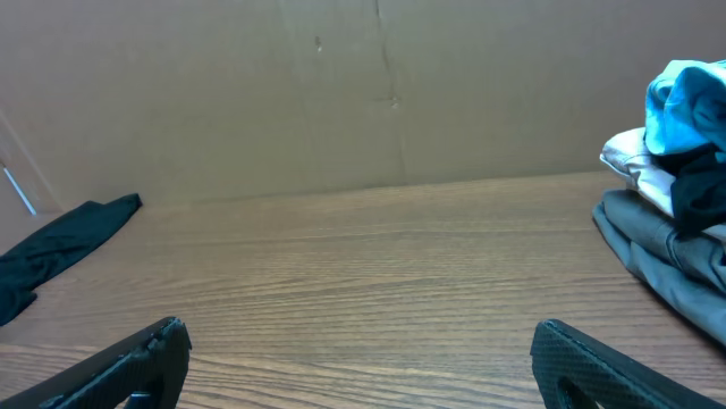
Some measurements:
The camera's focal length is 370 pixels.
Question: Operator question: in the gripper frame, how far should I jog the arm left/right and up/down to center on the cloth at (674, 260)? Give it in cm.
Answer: 26.9 to the right / 10.4 down

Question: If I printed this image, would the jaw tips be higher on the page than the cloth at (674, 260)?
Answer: no

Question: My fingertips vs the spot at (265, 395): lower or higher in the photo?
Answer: higher

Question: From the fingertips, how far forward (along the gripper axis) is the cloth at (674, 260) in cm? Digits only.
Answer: 19.4

